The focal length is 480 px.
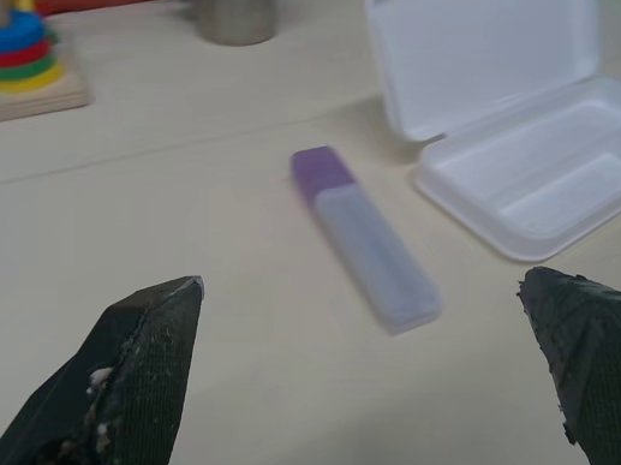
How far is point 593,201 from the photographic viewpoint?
0.252 m

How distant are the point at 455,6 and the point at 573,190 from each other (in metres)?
0.127

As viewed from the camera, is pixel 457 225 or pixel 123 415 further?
pixel 457 225

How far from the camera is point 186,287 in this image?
9.3cm

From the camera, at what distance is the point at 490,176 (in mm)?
273

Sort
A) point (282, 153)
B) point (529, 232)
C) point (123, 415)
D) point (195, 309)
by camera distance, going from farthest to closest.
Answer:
point (282, 153), point (529, 232), point (195, 309), point (123, 415)

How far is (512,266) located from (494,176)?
70 mm

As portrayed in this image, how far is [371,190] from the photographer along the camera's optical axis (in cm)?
26.7

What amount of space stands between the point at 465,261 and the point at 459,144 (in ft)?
0.299

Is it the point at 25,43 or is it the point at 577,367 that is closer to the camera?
the point at 577,367

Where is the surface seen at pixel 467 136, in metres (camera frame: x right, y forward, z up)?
(0.097, 0.289, 0.059)

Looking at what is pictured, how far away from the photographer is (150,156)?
294 millimetres

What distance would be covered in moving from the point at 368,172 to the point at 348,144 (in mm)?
31

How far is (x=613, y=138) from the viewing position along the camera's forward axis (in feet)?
0.997

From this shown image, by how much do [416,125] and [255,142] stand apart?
0.330ft

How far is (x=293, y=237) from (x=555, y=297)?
16.4cm

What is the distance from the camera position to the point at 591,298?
0.076m

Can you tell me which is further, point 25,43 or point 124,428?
point 25,43

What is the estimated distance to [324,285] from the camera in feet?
0.718

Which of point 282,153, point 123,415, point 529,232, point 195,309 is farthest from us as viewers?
point 282,153

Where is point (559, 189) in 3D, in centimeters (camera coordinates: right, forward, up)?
(14.0, 26.1, 2.4)

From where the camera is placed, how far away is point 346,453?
0.493 ft

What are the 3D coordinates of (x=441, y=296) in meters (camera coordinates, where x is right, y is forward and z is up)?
(0.059, 0.212, -0.029)
